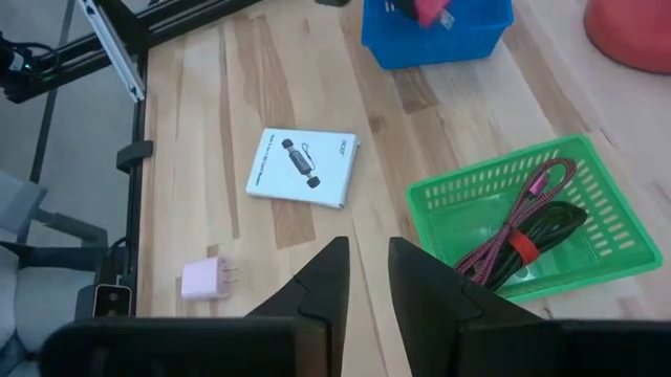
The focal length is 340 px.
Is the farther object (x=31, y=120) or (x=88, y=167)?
(x=31, y=120)

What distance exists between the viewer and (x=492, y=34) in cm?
34.4

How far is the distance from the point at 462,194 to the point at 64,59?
27.80 inches

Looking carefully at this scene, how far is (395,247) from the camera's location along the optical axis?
9.8 centimetres

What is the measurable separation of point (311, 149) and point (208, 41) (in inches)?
11.61

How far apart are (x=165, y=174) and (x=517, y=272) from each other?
0.433 m

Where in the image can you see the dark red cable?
[525, 214]

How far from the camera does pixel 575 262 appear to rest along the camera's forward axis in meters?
0.290

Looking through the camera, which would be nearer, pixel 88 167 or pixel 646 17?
pixel 646 17

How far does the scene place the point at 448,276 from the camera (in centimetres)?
7.6

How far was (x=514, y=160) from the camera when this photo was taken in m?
0.288

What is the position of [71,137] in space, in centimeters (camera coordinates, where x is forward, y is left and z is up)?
(183.9, 144.6, 29.2)

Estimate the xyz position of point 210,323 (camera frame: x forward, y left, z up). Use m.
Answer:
(0.036, 0.013, -0.014)

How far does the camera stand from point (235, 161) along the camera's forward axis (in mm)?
434

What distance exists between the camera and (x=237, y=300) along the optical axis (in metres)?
0.367

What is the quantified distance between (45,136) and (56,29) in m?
0.918

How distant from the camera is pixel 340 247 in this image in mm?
96

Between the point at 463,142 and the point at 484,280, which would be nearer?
the point at 484,280
